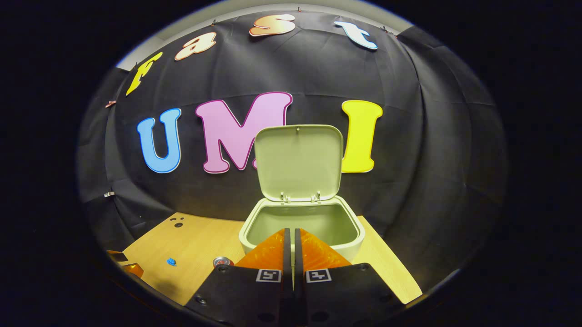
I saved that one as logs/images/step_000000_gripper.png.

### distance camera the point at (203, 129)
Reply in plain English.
Maybe 44.4 cm.

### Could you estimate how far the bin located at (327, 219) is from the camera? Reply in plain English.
The camera is 34.3 cm from the bin located at (327, 219).

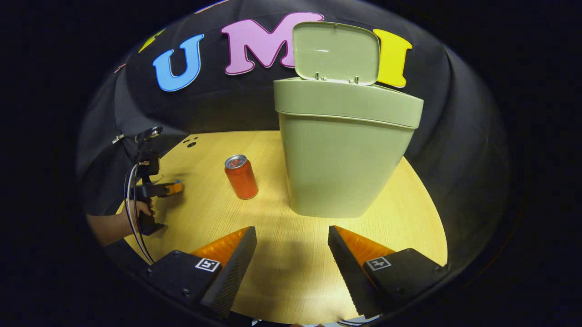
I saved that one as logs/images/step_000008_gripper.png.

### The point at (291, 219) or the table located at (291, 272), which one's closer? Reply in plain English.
The table located at (291, 272) is nearer the lens.

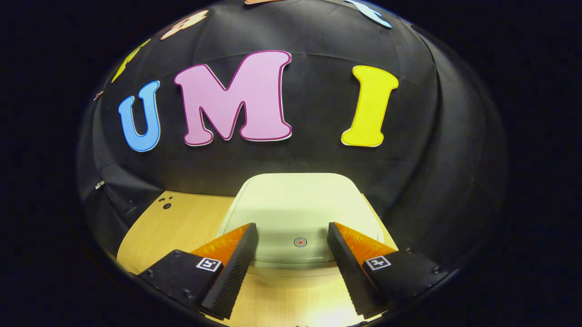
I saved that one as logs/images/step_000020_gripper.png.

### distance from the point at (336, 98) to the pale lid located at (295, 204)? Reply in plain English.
roughly 32.9 cm

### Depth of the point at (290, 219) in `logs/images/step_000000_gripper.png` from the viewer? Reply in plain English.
Looks like 34.5 cm.

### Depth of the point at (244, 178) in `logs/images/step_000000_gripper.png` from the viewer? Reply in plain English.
Estimated at 52.6 cm.

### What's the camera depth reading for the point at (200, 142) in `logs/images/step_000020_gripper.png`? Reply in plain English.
It's 40.0 cm away.

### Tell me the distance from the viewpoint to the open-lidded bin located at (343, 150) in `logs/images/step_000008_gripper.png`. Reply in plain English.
The depth is 17.1 cm.

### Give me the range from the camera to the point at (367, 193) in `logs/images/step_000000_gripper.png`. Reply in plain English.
Close to 55.8 cm.

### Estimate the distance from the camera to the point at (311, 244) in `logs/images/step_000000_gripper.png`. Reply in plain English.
It's about 11.0 cm away.

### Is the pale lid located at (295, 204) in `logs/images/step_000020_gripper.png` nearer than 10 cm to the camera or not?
nope

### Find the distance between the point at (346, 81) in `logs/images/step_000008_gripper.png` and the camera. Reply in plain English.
Approximately 24.5 cm.

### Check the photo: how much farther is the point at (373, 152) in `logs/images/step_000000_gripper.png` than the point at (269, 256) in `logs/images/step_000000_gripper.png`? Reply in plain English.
Just about 39.8 cm.

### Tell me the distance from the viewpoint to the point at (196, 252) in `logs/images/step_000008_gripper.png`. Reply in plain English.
7.9 cm, roughly.

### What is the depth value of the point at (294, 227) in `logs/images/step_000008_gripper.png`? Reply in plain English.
Approximately 27.8 cm.

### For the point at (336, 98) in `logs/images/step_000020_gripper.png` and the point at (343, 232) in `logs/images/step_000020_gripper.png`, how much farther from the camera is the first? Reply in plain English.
22.2 cm.

